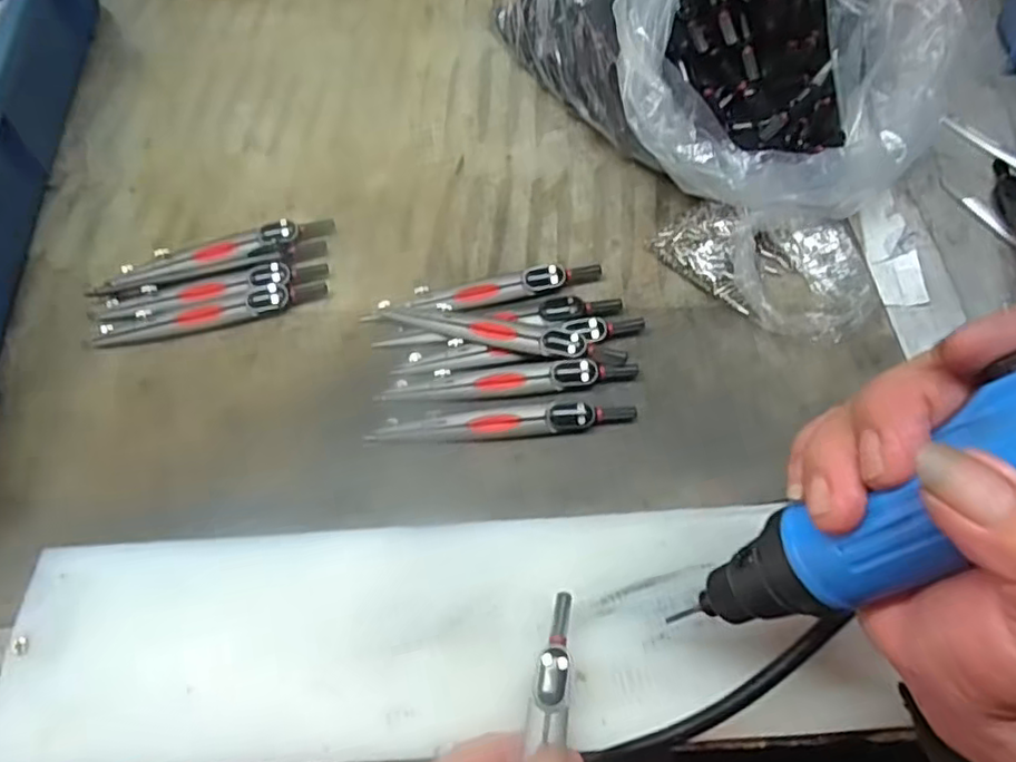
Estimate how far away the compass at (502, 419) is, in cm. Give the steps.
Endpoints: (366, 438), (636, 411)
True size ≈ 13.4 cm
Size in pixels = √((636 − 366)² + (438 − 411)²) = 271 px
Focal length ≈ 700 px
Distance = focal length × true size / size in pixels = 700 × 13.4 / 271 = 34.6 cm
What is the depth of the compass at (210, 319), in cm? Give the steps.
Endpoints: (92, 344), (327, 286)
True size ≈ 13.4 cm
Size in pixels = √((327 − 92)² + (344 − 286)²) = 242 px
Distance = focal length × true size / size in pixels = 700 × 13.4 / 242 = 38.8 cm
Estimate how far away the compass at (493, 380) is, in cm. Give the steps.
Endpoints: (379, 399), (638, 367)
True size ≈ 13.2 cm
Size in pixels = √((638 − 379)² + (399 − 367)²) = 261 px
Distance = focal length × true size / size in pixels = 700 × 13.2 / 261 = 35.4 cm
